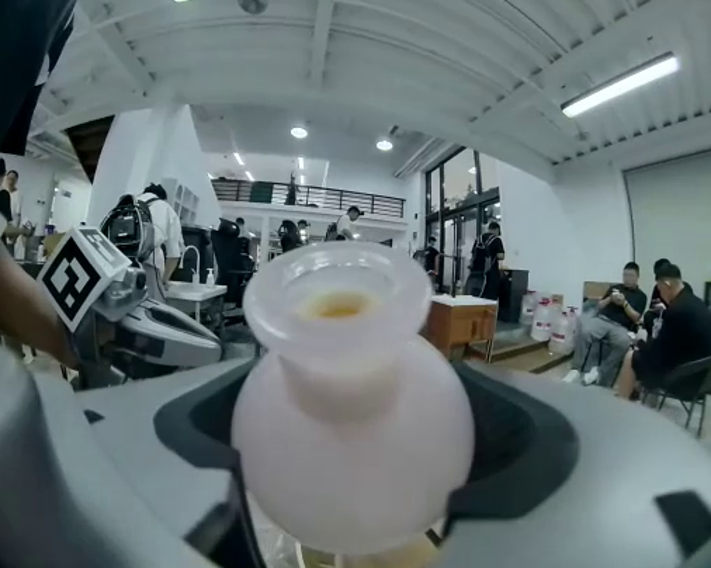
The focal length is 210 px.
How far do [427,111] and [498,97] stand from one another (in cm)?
76.6

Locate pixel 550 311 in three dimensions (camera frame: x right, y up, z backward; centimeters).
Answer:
(239.4, -40.1, -207.1)

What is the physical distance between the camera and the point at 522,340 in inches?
86.44

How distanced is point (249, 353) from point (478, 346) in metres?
2.29

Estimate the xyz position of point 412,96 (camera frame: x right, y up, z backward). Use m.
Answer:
(0.582, 1.904, -1.639)

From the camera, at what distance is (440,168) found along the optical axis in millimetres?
5816

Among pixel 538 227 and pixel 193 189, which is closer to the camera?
pixel 538 227

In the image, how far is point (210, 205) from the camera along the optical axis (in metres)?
4.23

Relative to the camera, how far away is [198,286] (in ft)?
4.97

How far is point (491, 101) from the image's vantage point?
4.879ft

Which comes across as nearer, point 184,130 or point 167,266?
point 167,266

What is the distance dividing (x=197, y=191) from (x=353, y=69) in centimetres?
376.3

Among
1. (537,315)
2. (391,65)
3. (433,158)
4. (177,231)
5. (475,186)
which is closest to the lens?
(177,231)

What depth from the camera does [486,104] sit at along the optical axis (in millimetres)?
1548

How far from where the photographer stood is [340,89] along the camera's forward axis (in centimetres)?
152.9

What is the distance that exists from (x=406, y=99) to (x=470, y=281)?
255.0 cm

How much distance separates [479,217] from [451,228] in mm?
1135

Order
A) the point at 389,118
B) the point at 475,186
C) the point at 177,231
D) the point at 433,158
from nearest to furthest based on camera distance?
the point at 177,231
the point at 389,118
the point at 475,186
the point at 433,158

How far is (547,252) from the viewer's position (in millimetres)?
2645

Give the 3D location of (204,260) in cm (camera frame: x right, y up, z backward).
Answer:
(-154.2, 20.6, -189.8)

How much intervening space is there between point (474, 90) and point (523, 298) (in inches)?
112.15

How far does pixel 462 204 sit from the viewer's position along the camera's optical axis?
488.9 cm

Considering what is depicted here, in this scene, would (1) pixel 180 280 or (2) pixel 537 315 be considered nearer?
(1) pixel 180 280
